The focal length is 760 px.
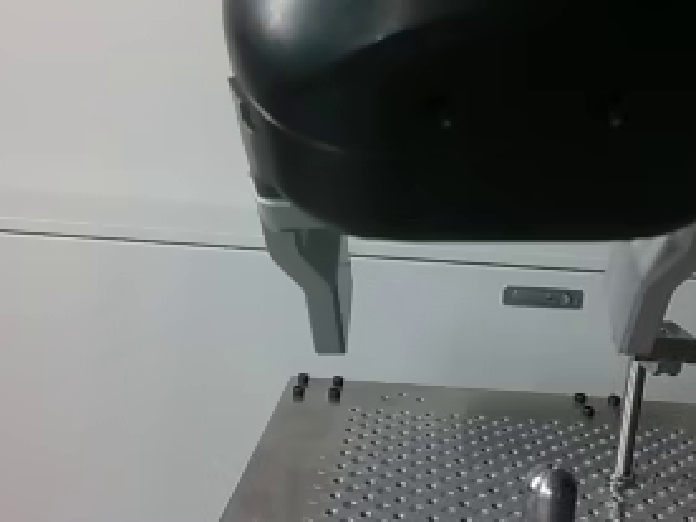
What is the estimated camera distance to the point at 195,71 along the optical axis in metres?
1.202

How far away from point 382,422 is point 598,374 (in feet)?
2.039

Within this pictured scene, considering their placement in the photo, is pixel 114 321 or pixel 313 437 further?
pixel 114 321

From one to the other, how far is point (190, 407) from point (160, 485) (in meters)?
0.139

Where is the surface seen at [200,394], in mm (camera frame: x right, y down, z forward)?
(-220, 201, 1168)

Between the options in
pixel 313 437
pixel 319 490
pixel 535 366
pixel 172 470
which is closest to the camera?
pixel 319 490

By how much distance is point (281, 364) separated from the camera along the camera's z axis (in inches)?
45.21

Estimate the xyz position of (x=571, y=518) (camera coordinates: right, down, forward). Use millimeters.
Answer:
(49, 57, 165)

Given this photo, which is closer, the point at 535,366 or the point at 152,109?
the point at 535,366

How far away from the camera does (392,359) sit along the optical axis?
44.57 inches

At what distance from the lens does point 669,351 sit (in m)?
0.433

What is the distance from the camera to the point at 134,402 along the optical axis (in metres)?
1.179

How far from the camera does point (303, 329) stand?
3.722ft

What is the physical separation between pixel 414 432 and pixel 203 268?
632mm

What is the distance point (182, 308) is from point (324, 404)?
579mm

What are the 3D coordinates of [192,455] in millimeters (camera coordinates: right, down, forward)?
(-235, 297, 1188)

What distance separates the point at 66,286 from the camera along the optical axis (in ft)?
3.780

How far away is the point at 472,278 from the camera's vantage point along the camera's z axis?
1100 millimetres

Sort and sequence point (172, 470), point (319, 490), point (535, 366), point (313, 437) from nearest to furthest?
point (319, 490) → point (313, 437) → point (535, 366) → point (172, 470)

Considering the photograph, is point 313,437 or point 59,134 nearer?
point 313,437

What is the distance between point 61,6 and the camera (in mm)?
1215

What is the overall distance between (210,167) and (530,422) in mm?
771

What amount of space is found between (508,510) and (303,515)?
124mm
